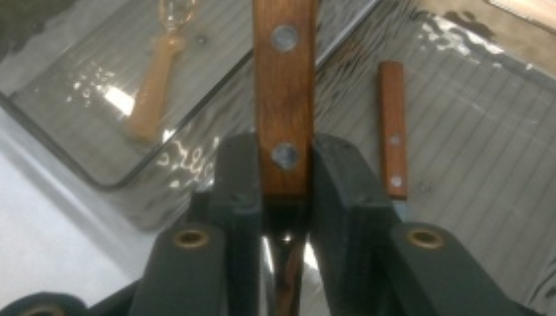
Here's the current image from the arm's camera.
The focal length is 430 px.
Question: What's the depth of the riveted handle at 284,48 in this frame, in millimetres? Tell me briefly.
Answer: The riveted handle at 284,48 sits 84mm from the camera.

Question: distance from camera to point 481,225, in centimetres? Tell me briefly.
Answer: Looking through the camera, point 481,225 is about 26.1cm away.

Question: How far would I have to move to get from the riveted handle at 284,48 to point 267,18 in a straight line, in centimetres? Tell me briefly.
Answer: Straight-line distance, the riveted handle at 284,48 to point 267,18: 0.7cm.

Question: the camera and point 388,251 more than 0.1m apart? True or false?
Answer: false

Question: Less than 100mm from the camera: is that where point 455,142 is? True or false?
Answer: false

